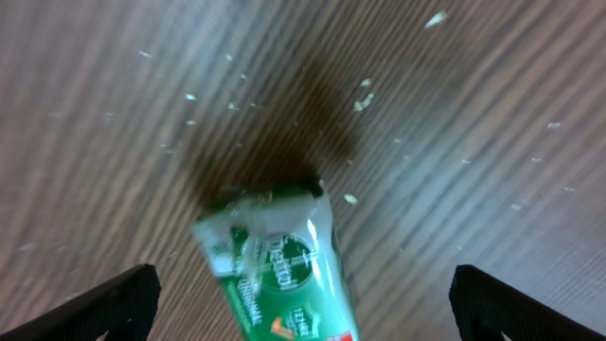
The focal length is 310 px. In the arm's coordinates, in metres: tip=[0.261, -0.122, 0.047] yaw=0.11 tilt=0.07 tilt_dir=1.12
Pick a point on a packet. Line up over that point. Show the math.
Packet: at (263, 233)
Where the gripper would land: (297, 233)
Offset right in the image ≈ -0.014 m
Offset up in the image ≈ 0.001 m
Image right, in the arm's axes = (cos(yaw), sin(yaw)) = (cos(0.11), sin(0.11)) = (0.994, 0.110)
Image up, in the arm's axes = (-sin(yaw), cos(yaw)) = (-0.110, 0.994)
Move = offset right × image right + offset up × image up = -0.014 × (0.994, 0.110) + 0.001 × (-0.110, 0.994) = (-0.014, -0.001) m
New position = tip + move = (0.261, -0.122) + (-0.014, -0.001) = (0.247, -0.123) m
Length of the move = √((-0.014)² + (-0.001)²) = 0.014 m
Already lined up (within 0.02 m)? 0.014 < 0.02, so yes
